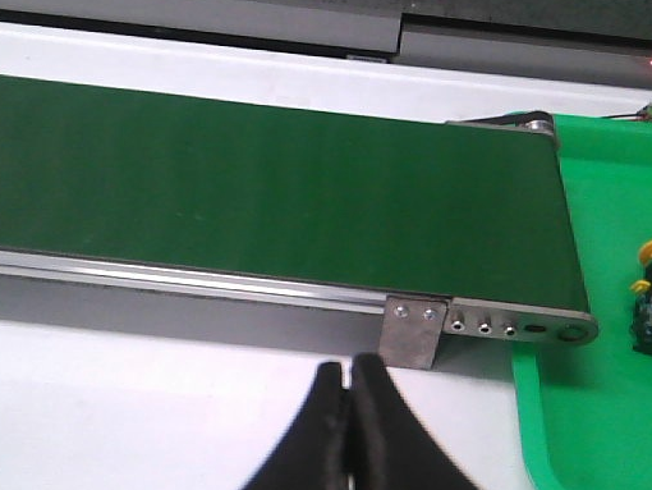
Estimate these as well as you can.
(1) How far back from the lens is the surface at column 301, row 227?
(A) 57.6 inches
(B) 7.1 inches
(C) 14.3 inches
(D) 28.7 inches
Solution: C
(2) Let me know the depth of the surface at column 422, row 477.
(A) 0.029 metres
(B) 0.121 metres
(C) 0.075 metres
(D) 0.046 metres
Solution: C
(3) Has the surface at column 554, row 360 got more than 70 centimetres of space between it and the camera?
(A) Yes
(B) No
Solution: B
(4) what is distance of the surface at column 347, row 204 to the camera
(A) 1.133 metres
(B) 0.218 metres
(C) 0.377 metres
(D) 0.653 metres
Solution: C
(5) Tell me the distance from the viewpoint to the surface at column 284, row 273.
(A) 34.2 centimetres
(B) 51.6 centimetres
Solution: A
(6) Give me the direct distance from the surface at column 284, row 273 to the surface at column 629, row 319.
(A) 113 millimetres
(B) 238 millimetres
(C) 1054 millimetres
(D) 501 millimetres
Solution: B
